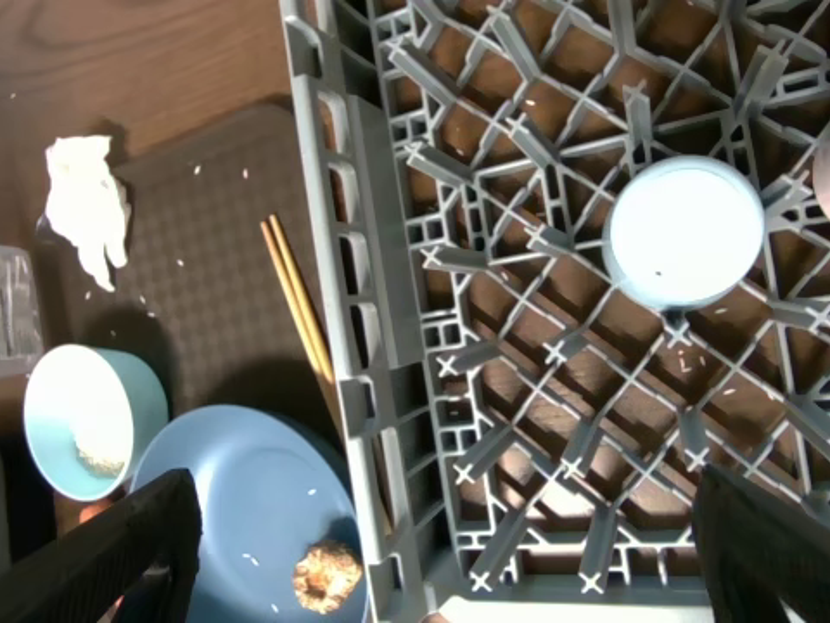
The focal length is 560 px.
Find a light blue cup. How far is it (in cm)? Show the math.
Pixel: (89, 381)
Edge pixels: (46, 477), (129, 353)
Size in the image = √((129 - 46)² + (477 - 353)²) = 149 px
Actual size ≈ 12.0 cm
Depth = focal length × actual size / size in the image = 560 × 12.0 / 149 = 45.1 cm
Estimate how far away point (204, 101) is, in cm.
43.2
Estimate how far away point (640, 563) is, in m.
0.324
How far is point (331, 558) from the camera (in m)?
0.379
